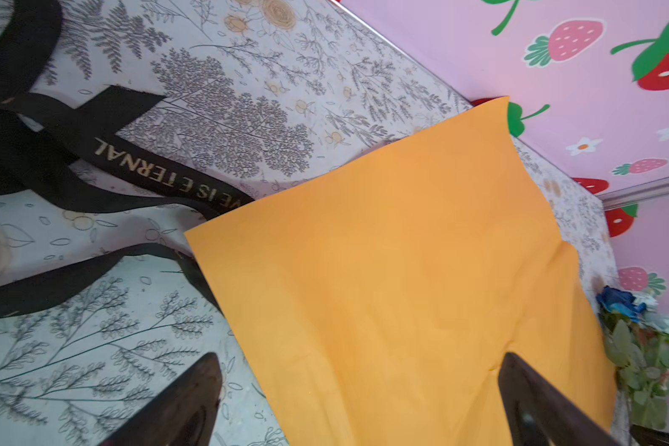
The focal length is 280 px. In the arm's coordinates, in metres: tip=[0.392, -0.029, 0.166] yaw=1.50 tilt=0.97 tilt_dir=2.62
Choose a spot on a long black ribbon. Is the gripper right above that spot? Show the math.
Long black ribbon: pixel (152, 172)
Where the gripper would land: (251, 345)
Error right in the image ≈ -0.083 m
Error up in the image ≈ 0.109 m
Image right, in the arm's axes = (cos(yaw), sin(yaw)) = (cos(1.50), sin(1.50)) = (0.071, 0.997)
Image up, in the arm's axes = (-sin(yaw), cos(yaw)) = (-0.997, 0.071)
Move = error right × image right + error up × image up = -0.083 × (0.071, 0.997) + 0.109 × (-0.997, 0.071) = (-0.115, -0.075) m
Goal = tip + move = (0.392, -0.029) + (-0.115, -0.075) = (0.277, -0.104) m
Distance to move = √((-0.115)² + (-0.075)²) = 0.137 m
Lined up (within 0.02 m)? 0.137 ≥ 0.02, so no
